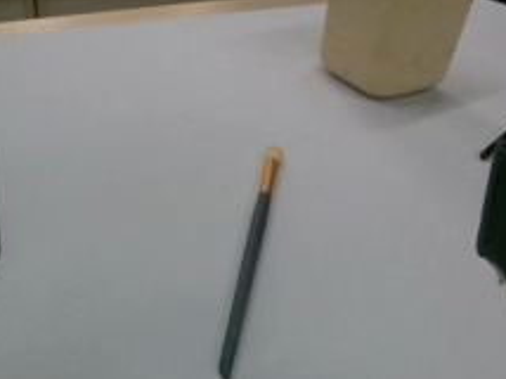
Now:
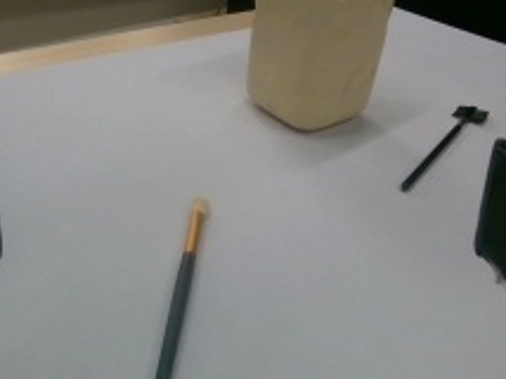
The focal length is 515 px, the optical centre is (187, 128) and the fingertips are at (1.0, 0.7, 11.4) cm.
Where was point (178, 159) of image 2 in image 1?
[250, 114]
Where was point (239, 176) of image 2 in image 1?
[312, 133]
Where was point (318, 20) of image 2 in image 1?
out of view
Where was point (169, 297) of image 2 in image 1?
[244, 231]
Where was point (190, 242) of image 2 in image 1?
[265, 184]
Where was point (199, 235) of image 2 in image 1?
[274, 180]
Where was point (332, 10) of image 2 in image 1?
out of view
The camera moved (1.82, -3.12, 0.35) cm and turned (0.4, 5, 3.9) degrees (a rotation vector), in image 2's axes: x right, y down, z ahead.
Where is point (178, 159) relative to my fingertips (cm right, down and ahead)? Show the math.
In image 1: (250, 114)
Lens distortion: small
With the camera's turn undone = (250, 114) rotated by (-0.4, -5, -3.9) degrees = (204, 115)
Disparity in y = 115 − 159 = -44 px
Pixels from centre = 115 − 128 = -13 px
Depth = (focal length × move down − pixels from centre × move ahead) ÷ disparity = (515 × (-3.12) − (-13) × 0.35) ÷ (-44) = (-1606.8 − (-4.55)) ÷ (-44) = -1602.25 ÷ (-44) = 36.4 cm
Right of the camera = (x − centre x) × depth ÷ focal length = (178 − 187) × 36.4 ÷ 515 = -0.6 cm
Down from the camera = (y − centre y) × depth ÷ focal length = (159 − 128) × 36.4 ÷ 515 = 2.2 cm
Offset = (right, down, depth) − fingertips = (-0.6, 2.2, 36.4) − (1.0, 0.7, 11.4) = (-1.6, 1.5, 25.0) cm
Would the fingertips close on that exact spot? no
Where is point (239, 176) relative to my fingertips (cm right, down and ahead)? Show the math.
In image 1: (312, 133)
Lens distortion: small
With the camera's turn undone = (312, 133) rotated by (-0.4, -5, -3.9) degrees = (265, 130)
Disparity in y = 130 − 176 = -46 px
Pixels from centre = 130 − 128 = 2 px
Depth = (focal length × move down − pixels from centre × move ahead) ÷ disparity = (515 × (-3.12) − 2 × 0.35) ÷ (-46) = (-1606.8 − 0.7) ÷ (-46) = -1607.5 ÷ (-46) = 34.9 cm
Right of the camera = (x − centre x) × depth ÷ focal length = (239 − 187) × 34.9 ÷ 515 = 3.5 cm
Down from the camera = (y − centre y) × depth ÷ focal length = (176 − 128) × 34.9 ÷ 515 = 3.3 cm
Offset = (right, down, depth) − fingertips = (3.5, 3.3, 34.9) − (1.0, 0.7, 11.4) = (2.5, 2.6, 23.5) cm
Would the fingertips close on that exact spot? no
